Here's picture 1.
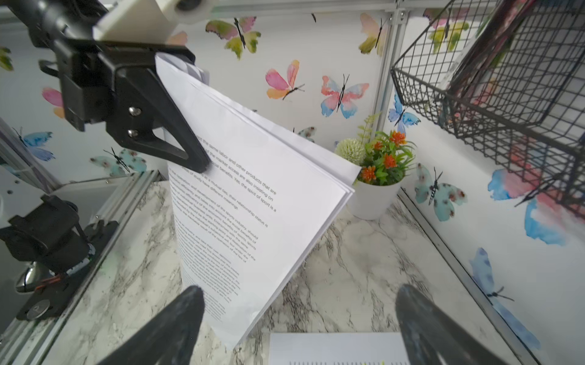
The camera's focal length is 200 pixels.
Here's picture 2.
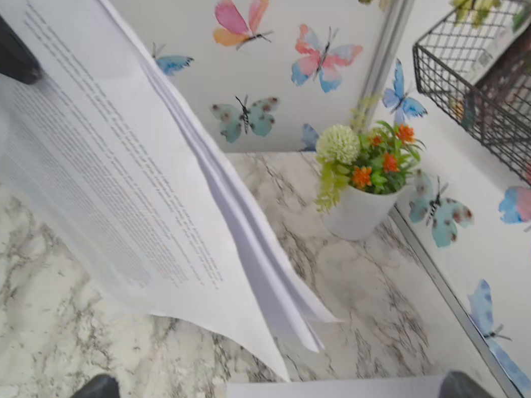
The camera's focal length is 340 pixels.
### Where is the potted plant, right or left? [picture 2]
right

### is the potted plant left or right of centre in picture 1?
right

